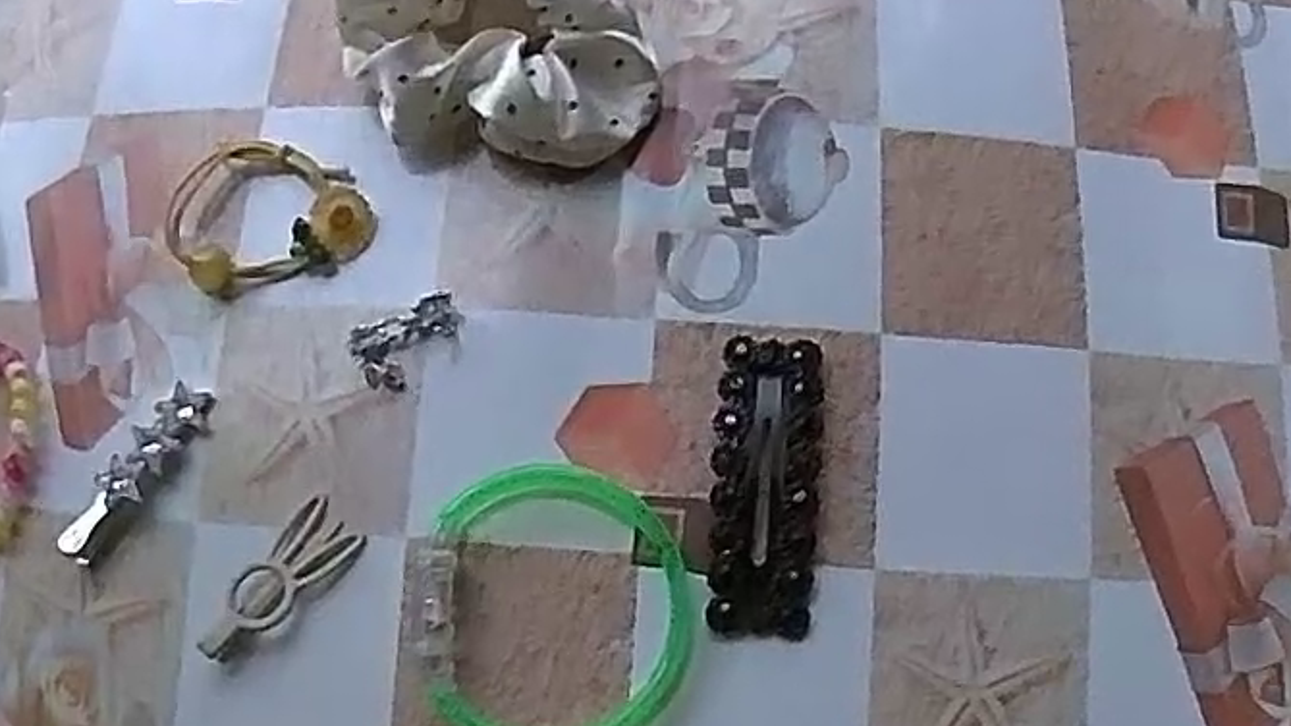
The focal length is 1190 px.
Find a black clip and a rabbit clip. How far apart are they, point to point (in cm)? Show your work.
Black clip: pixel (769, 483), depth ≈ 31.7 cm
Rabbit clip: pixel (278, 597), depth ≈ 31.9 cm
Offset across the image ≈ 13.9 cm
Depth offset = 31.9 − 31.7 = 0.2 cm
Total distance = √(offset across the image² + depth offset²) = √(13.9² + 0.2²) = 13.9 cm
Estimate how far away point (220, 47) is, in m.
0.36
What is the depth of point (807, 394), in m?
0.32
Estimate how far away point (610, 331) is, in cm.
33.4
